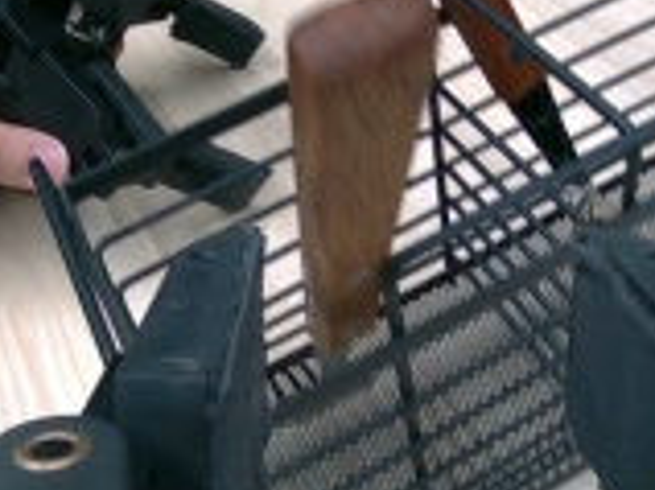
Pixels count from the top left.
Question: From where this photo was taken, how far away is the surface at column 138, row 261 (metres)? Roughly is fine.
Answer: About 0.36 metres.

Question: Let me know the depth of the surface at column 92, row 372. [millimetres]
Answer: About 331 millimetres.

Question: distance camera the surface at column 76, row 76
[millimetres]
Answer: About 324 millimetres.

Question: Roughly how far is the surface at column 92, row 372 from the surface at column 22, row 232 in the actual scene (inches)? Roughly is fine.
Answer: About 4 inches.

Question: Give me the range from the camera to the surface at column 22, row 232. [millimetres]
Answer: About 389 millimetres.

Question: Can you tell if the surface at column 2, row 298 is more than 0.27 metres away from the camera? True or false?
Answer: True.

